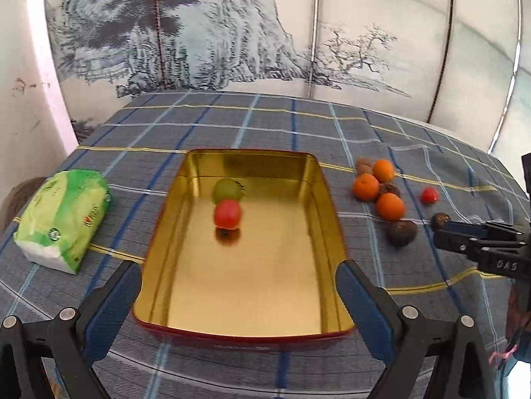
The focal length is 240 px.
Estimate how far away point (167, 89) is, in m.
0.760
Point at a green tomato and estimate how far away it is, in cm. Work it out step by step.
Location: (226, 188)
Opposite edges: (211, 192), (243, 187)
Apparent size = √((243 - 211)² + (192 - 187)²) = 32 px
Real size ≈ 4.0 cm
Depth = focal length × real size / apparent size = 240 × 4.0 / 32 = 30.0 cm
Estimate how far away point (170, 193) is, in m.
0.257
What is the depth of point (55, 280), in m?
0.211
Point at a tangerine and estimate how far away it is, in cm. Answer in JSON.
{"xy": [364, 186], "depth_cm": 30.1}
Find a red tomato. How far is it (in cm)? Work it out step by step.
Location: (228, 212)
Opposite edges: (225, 229), (230, 199)
Apparent size = √((230 - 225)² + (229 - 199)²) = 30 px
Real size ≈ 3.3 cm
Depth = focal length × real size / apparent size = 240 × 3.3 / 30 = 26.4 cm
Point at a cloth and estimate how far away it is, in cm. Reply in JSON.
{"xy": [166, 388], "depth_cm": 14.5}
